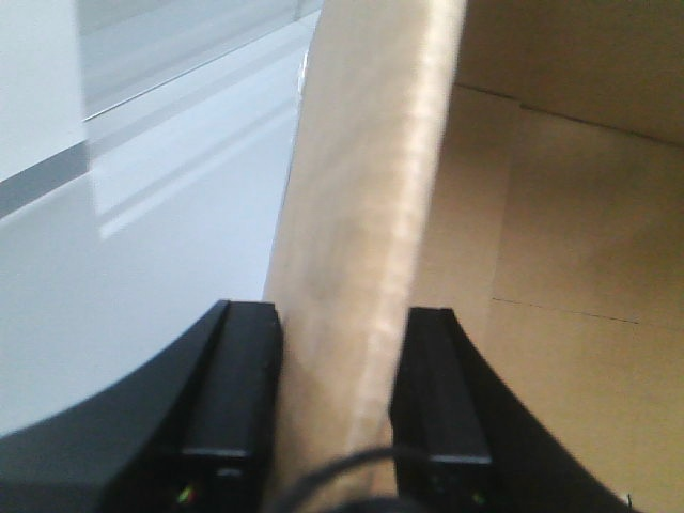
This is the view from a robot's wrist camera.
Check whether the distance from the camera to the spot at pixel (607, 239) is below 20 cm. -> No
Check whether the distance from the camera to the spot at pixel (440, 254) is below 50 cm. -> Yes
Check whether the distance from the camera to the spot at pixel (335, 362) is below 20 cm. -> Yes
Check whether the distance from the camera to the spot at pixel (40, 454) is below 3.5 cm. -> No
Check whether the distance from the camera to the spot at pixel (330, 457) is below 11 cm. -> Yes
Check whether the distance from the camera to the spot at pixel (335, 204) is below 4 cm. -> No
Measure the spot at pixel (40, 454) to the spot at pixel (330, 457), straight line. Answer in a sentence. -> It's about 3.9 cm.
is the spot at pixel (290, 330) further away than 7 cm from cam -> Yes
